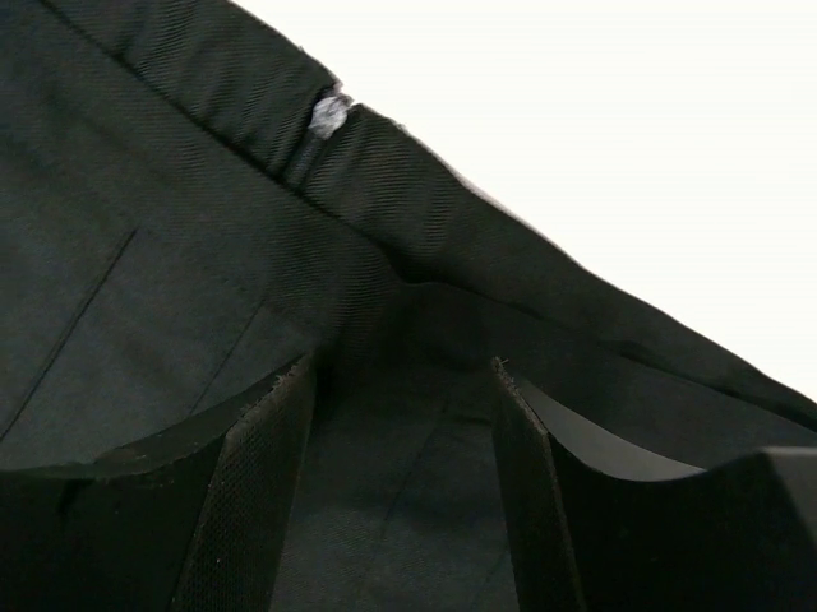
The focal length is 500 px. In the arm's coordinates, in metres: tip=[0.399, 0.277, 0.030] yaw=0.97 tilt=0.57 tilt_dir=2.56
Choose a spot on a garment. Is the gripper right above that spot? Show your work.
Garment: pixel (264, 305)
Spot straight below the gripper: (401, 359)
Offset right in the picture ≈ -0.040 m
Offset up in the picture ≈ 0.018 m
Picture right, in the arm's axes = (cos(yaw), sin(yaw)) = (cos(0.97), sin(0.97)) = (0.565, 0.825)
Picture up, in the arm's axes = (-sin(yaw), cos(yaw)) = (-0.825, 0.565)
Move = offset right · picture right + offset up · picture up = -0.040 · (0.565, 0.825) + 0.018 · (-0.825, 0.565) = (-0.037, -0.023) m
Target = tip + move = (0.399, 0.277) + (-0.037, -0.023) = (0.362, 0.254) m
Length of the move = √((-0.037)² + (-0.023)²) = 0.044 m
Lined up (within 0.02 m)? 0.044 ≥ 0.02, so no
